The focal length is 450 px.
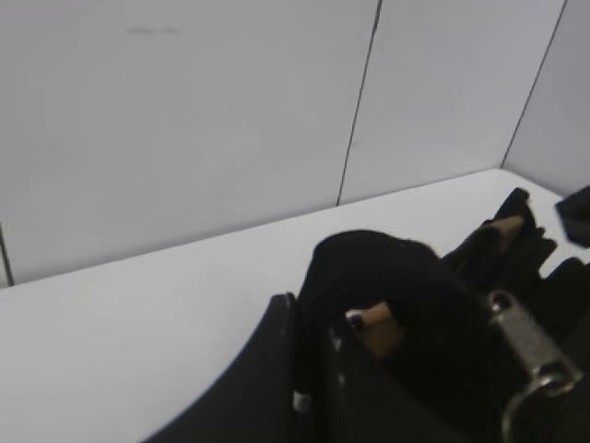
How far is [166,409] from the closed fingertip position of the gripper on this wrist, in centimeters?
25.5

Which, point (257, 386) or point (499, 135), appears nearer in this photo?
point (257, 386)

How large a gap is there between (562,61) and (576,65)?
0.02 m

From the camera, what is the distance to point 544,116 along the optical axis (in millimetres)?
778

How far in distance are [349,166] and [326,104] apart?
0.11 metres

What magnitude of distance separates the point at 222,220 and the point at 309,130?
0.15m

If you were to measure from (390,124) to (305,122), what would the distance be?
0.15 m

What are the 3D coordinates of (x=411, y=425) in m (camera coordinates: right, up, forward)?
(0.016, -0.031, 0.066)

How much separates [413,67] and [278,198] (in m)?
0.24

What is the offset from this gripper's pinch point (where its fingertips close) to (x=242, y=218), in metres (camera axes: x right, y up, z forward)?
(-0.069, 0.020, 0.429)

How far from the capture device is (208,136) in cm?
46.5

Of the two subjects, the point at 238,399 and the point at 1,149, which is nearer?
the point at 238,399

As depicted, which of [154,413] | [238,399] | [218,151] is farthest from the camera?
[218,151]

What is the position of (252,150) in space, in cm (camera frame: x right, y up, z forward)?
(-5.1, 6.4, 50.6)

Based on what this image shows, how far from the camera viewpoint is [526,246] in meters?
0.25

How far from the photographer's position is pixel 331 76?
1.700ft

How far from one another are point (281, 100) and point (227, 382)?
44.3cm

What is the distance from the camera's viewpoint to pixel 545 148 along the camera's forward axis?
2.588 ft

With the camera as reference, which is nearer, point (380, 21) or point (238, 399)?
point (238, 399)

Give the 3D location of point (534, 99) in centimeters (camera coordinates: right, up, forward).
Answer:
(40.6, 18.7, 78.5)

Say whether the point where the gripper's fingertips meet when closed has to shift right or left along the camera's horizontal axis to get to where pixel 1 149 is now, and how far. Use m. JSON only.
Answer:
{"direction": "left", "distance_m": 0.236}

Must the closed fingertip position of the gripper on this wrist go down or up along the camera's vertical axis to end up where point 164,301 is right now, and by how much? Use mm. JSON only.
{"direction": "down", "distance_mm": 54}

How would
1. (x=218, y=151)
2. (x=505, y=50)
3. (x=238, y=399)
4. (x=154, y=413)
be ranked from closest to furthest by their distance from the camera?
(x=238, y=399)
(x=154, y=413)
(x=218, y=151)
(x=505, y=50)

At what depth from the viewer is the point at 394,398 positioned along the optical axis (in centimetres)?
7.4

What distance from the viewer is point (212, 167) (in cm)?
48.7

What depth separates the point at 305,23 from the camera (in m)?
0.47

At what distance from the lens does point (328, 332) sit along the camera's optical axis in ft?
0.32
